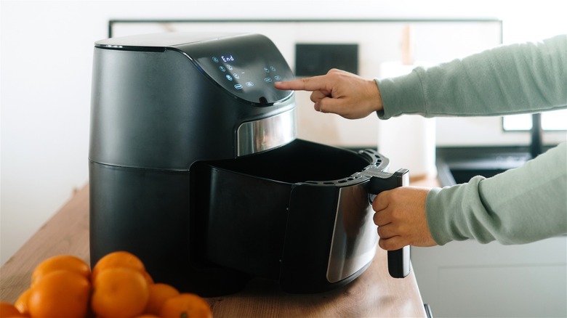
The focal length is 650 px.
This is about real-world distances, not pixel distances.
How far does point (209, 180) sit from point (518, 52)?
521 millimetres

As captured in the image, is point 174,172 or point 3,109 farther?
point 3,109

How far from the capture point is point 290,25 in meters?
1.62

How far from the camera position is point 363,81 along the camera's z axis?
37.7 inches

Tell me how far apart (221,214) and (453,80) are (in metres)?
0.42

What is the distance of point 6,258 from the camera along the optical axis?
1716mm

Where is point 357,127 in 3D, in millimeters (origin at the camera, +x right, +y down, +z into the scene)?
(188, -80, 1656)

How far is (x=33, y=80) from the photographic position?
162 centimetres

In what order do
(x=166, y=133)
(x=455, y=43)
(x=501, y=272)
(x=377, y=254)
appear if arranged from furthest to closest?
(x=455, y=43)
(x=501, y=272)
(x=377, y=254)
(x=166, y=133)

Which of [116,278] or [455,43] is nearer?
[116,278]

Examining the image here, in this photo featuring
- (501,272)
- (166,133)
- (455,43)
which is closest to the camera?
(166,133)

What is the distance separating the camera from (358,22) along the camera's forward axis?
5.30ft

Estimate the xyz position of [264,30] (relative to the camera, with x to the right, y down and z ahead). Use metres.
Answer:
(-0.05, -0.32, 1.62)

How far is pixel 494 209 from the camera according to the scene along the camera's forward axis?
693 millimetres

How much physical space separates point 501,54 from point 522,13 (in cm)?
73

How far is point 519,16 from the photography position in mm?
1634

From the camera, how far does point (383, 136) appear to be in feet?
4.87

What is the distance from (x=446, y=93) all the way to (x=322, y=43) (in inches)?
26.8

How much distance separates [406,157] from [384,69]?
0.21 metres

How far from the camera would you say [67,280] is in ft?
2.03

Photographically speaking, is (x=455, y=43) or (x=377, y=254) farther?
(x=455, y=43)

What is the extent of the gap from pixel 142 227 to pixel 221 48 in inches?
9.4

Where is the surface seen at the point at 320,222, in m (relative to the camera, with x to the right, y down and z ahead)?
(0.04, 0.07, 0.75)
